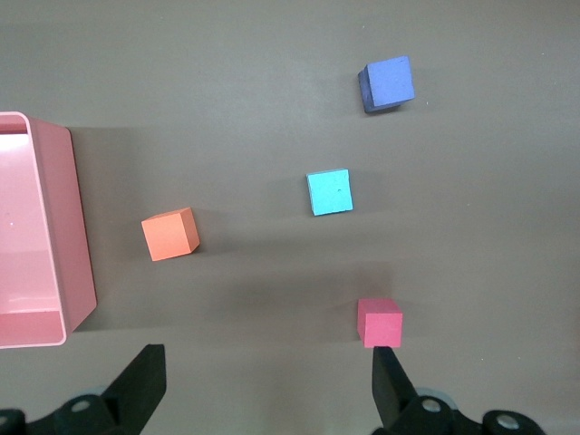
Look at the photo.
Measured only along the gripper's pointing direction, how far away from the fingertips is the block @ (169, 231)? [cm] 35.5 centimetres
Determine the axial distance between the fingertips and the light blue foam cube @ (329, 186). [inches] 13.9 inches
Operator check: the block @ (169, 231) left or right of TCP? Left
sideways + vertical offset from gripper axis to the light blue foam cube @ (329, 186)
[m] Right 0.062 metres / up 0.083 metres
